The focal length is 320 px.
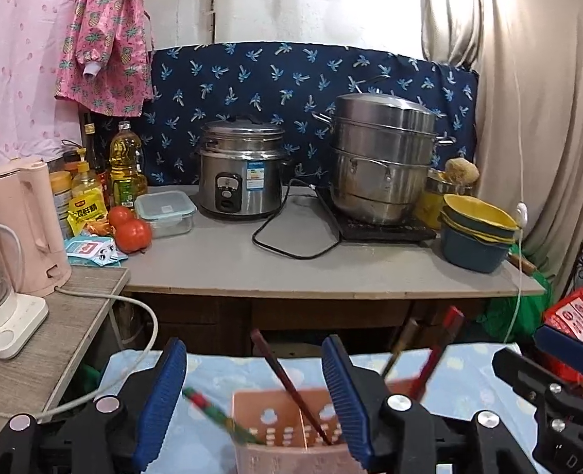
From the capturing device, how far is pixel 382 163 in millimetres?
723

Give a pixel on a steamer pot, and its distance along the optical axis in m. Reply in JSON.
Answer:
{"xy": [386, 167], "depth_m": 0.725}

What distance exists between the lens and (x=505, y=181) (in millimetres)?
984

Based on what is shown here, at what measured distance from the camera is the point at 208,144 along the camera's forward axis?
0.796 metres

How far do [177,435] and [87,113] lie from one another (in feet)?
3.219

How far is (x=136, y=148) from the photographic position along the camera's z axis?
2.665 feet

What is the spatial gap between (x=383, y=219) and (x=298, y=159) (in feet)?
1.470

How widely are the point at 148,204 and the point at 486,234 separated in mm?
859

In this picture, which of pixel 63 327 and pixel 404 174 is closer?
pixel 63 327

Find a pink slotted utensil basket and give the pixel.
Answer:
(293, 445)

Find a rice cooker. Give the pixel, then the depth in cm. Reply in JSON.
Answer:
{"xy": [242, 172], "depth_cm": 79.4}

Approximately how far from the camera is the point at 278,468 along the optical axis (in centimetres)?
22.2

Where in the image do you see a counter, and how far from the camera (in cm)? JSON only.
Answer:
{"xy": [329, 270], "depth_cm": 67.6}

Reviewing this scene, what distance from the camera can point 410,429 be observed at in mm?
65

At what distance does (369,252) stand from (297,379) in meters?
0.418

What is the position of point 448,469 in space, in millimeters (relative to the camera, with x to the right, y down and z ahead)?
(218, 291, 292)

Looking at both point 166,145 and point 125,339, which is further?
point 166,145

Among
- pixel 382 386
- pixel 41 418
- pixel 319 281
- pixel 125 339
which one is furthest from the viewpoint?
pixel 125 339

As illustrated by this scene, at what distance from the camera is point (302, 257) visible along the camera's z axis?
2.331ft

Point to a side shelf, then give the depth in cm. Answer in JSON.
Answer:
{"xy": [10, 368], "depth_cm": 28.5}

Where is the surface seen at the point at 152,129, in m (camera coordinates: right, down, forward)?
(-0.482, -0.394, 1.007)

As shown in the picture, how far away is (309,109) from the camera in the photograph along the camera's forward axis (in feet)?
3.327
